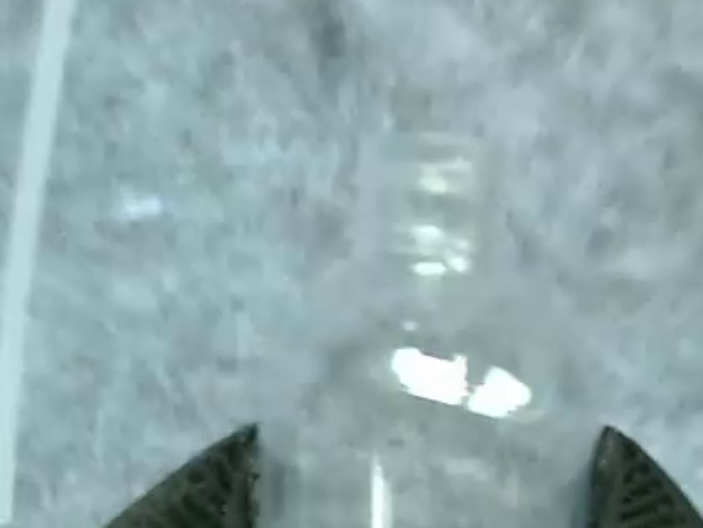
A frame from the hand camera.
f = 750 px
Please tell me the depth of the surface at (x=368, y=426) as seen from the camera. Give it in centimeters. 11.5 cm.
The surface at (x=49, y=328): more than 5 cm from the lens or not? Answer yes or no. Yes.
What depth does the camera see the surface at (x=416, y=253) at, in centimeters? 11.1 cm.
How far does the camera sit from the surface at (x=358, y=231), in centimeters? 11.0 cm.
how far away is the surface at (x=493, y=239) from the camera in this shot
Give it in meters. 0.111 m.
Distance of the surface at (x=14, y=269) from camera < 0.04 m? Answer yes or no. No.
